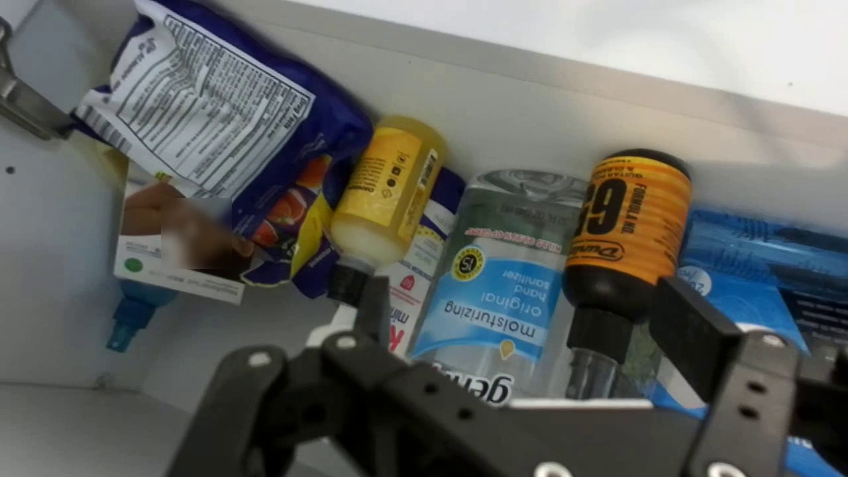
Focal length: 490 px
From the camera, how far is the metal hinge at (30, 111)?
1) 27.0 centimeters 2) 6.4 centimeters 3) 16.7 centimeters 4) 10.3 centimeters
1) 27.0 centimeters
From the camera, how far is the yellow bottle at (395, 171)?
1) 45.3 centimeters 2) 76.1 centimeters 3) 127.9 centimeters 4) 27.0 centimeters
4) 27.0 centimeters
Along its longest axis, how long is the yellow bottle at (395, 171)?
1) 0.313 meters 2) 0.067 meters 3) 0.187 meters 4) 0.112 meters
4) 0.112 meters
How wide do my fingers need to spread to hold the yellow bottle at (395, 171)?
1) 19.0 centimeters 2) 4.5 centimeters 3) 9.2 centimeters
2) 4.5 centimeters
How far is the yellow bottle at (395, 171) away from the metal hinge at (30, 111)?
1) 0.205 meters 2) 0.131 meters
1) 0.205 meters
